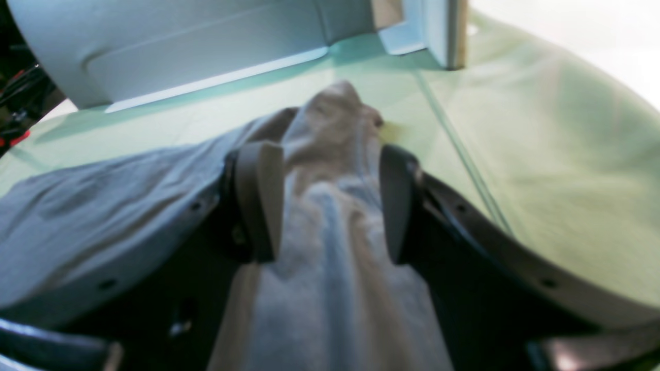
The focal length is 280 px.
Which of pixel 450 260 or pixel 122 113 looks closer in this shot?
pixel 450 260

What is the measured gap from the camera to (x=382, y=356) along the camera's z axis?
165mm

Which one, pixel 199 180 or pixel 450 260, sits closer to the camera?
pixel 450 260

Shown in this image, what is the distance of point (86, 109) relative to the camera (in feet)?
2.36

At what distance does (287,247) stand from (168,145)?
32.3 cm

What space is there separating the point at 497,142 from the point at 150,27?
0.69 metres

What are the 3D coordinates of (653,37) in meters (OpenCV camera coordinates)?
(0.395, -0.182, 0.335)

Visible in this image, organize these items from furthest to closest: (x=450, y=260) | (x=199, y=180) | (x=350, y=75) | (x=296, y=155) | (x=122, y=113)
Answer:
1. (x=122, y=113)
2. (x=350, y=75)
3. (x=199, y=180)
4. (x=296, y=155)
5. (x=450, y=260)

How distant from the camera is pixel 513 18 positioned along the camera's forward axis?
0.48 meters

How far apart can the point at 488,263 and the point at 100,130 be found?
2.394 ft

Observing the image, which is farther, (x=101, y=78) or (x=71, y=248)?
(x=101, y=78)

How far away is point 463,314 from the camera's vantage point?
71 mm

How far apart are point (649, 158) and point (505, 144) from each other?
0.322ft

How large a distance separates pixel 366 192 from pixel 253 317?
0.14 metres

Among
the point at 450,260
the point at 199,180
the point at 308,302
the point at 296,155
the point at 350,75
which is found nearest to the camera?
the point at 450,260

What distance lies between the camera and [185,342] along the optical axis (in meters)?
0.07

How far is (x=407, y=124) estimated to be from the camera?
0.33 metres

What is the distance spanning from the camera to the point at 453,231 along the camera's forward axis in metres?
0.07

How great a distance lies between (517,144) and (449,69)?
19.0 centimetres

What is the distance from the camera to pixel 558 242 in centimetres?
18.6

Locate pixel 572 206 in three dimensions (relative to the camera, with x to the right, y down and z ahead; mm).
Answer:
(175, 15, 202)

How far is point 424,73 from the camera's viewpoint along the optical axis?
0.41 m

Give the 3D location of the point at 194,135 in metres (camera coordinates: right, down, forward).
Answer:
(-0.217, -0.080, 0.449)
